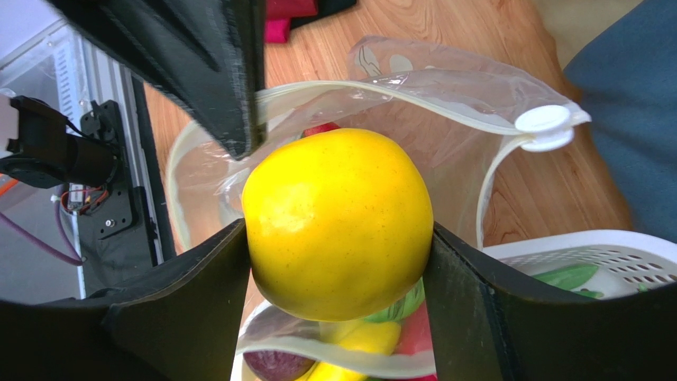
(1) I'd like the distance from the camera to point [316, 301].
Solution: 114 mm
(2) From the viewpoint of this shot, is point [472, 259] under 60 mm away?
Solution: Nope
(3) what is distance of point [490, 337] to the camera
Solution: 77 mm
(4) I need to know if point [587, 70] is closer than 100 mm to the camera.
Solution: Nope
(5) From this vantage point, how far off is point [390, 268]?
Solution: 112 mm
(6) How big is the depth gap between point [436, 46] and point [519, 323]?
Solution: 294 mm
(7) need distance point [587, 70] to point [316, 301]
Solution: 270 mm
